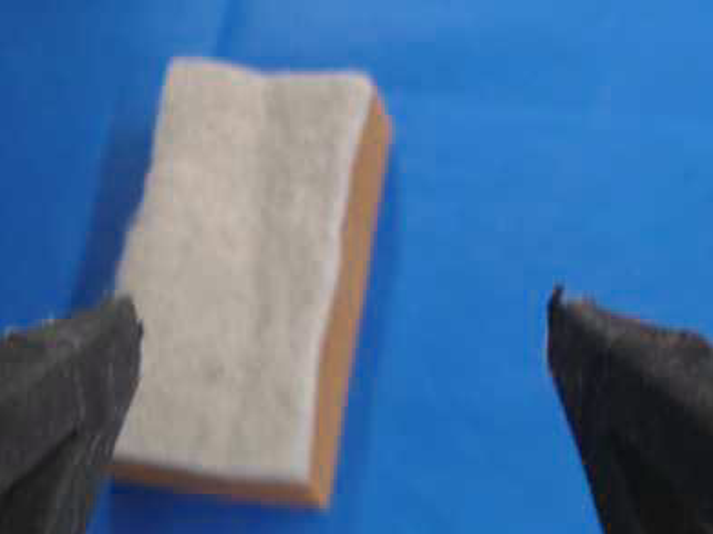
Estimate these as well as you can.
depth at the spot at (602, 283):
28.7 cm
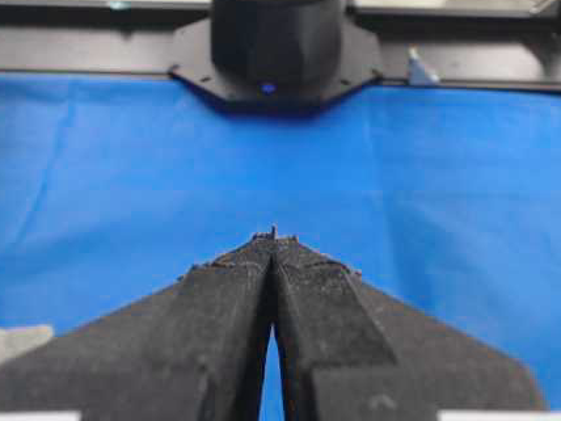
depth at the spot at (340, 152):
68.7 cm
